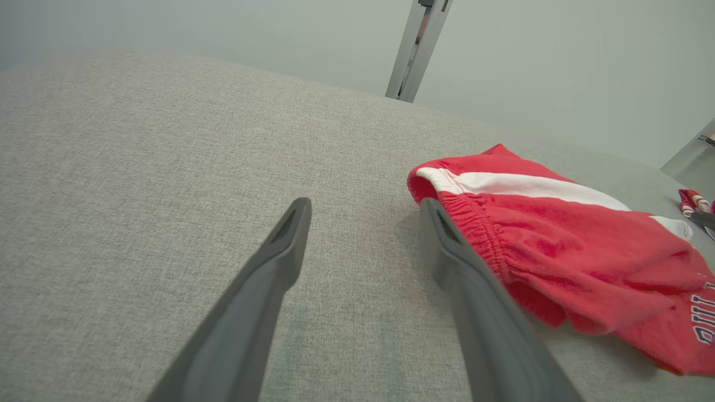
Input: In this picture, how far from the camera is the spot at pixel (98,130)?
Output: Approx. 20.4 cm
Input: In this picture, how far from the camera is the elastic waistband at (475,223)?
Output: Approx. 13.2 cm
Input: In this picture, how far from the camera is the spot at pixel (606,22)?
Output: Approx. 59.5 cm
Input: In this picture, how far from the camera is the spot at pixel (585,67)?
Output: Approx. 66.2 cm
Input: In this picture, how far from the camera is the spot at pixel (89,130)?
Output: Approx. 20.2 cm
